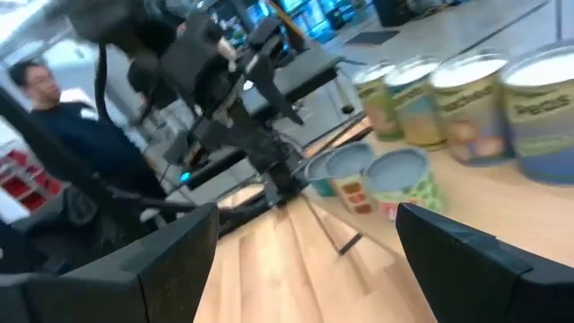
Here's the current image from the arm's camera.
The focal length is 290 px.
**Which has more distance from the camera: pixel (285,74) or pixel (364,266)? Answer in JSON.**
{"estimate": "pixel (285,74)"}

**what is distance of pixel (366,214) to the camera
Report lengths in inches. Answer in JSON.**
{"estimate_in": 13.1}

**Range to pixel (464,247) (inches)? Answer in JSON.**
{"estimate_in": 2.9}

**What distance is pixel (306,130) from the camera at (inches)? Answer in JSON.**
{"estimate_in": 118.1}

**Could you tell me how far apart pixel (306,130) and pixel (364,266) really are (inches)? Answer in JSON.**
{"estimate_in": 102.2}

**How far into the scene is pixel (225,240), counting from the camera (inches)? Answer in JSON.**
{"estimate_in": 28.4}

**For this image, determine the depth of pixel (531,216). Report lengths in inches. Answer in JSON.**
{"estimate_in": 9.2}

